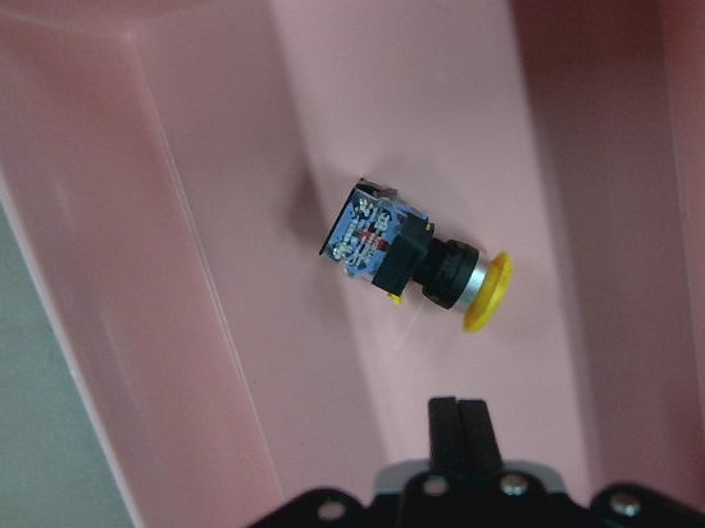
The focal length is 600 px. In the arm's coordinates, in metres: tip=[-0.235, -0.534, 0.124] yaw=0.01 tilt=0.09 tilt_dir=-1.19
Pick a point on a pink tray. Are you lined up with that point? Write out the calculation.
Pink tray: at (194, 169)
Where the gripper would land: (431, 296)
Error right in the picture ≈ -0.103 m
Error up in the picture ≈ 0.063 m
Picture right, in the arm's axes = (cos(yaw), sin(yaw)) = (cos(0.01), sin(0.01)) = (1.000, 0.010)
Picture up, in the arm's axes = (-sin(yaw), cos(yaw)) = (-0.010, 1.000)
Move = error right × picture right + error up × picture up = -0.103 × (1.000, 0.010) + 0.063 × (-0.010, 1.000) = (-0.104, 0.062) m
New position = tip + move = (-0.235, -0.534) + (-0.104, 0.062) = (-0.339, -0.472) m
Length of the move = √((-0.104)² + 0.062²) = 0.121 m
Lined up (within 0.02 m)? 0.121 ≥ 0.02, so no
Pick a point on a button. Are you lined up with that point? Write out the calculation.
Button: at (417, 260)
Where the gripper would land: (431, 296)
Error right in the picture ≈ -0.007 m
Error up in the picture ≈ 0.026 m
Picture right, in the arm's axes = (cos(yaw), sin(yaw)) = (cos(0.01), sin(0.01)) = (1.000, 0.010)
Picture up, in the arm's axes = (-sin(yaw), cos(yaw)) = (-0.010, 1.000)
Move = error right × picture right + error up × picture up = -0.007 × (1.000, 0.010) + 0.026 × (-0.010, 1.000) = (-0.007, 0.026) m
New position = tip + move = (-0.235, -0.534) + (-0.007, 0.026) = (-0.242, -0.508) m
Length of the move = √((-0.007)² + 0.026²) = 0.027 m
Lined up (within 0.02 m)? 0.027 ≥ 0.02, so no
